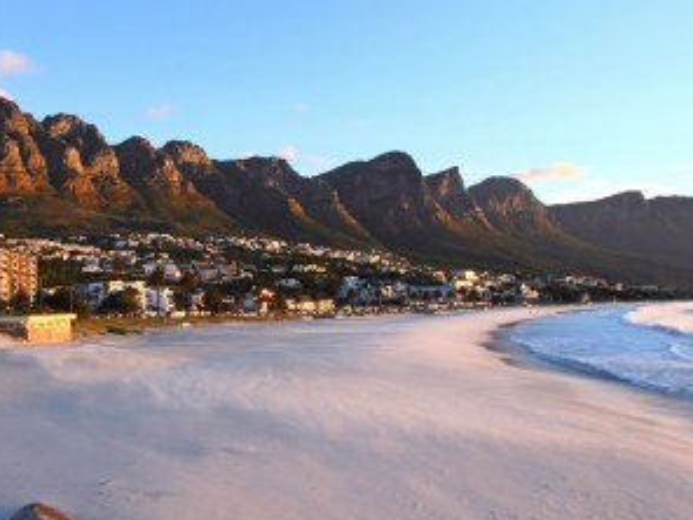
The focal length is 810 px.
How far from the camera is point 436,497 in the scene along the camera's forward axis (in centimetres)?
1220

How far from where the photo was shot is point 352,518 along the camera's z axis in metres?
10.8

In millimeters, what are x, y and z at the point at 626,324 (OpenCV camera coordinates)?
(25694, 6041, 80636)

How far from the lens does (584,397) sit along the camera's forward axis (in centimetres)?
2606

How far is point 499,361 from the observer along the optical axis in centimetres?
4061

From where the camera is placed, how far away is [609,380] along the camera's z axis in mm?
31820

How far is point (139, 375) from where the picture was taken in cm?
2862

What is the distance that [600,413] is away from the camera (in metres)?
22.3

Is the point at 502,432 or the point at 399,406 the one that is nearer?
the point at 502,432

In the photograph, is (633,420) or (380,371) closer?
(633,420)

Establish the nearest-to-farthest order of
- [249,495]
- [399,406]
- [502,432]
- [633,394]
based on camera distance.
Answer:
[249,495], [502,432], [399,406], [633,394]

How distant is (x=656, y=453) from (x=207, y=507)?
9.78m

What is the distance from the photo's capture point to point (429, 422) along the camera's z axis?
19.1 meters

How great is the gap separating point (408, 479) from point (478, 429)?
547 cm

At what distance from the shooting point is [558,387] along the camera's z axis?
94.2ft

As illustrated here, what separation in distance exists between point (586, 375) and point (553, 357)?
1001cm

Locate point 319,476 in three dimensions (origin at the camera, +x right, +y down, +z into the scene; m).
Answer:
(-0.46, 3.48, 13.06)

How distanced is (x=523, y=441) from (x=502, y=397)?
324 inches

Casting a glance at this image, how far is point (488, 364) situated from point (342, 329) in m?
40.2

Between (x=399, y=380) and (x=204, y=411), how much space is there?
10.8m

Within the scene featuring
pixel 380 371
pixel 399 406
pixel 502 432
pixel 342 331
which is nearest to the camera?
pixel 502 432

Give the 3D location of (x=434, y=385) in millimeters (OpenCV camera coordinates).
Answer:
(2874, 4264, 28258)
